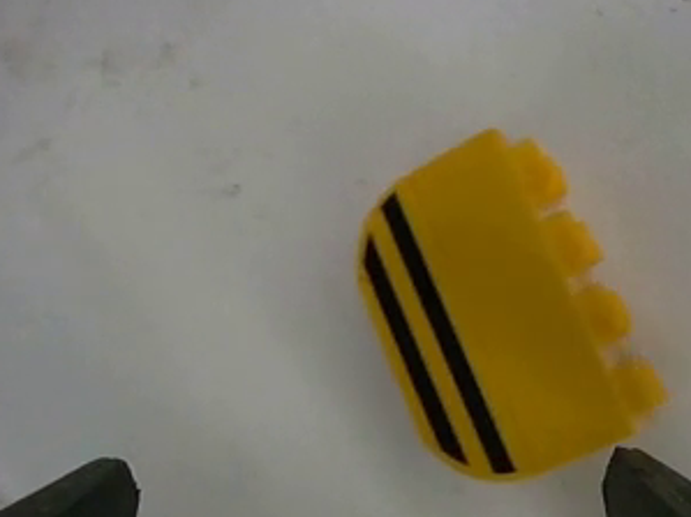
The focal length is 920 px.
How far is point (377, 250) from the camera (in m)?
0.179
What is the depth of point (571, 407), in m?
0.164
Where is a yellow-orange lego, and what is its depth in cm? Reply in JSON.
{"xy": [516, 368], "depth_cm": 16.8}
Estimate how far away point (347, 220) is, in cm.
21.7
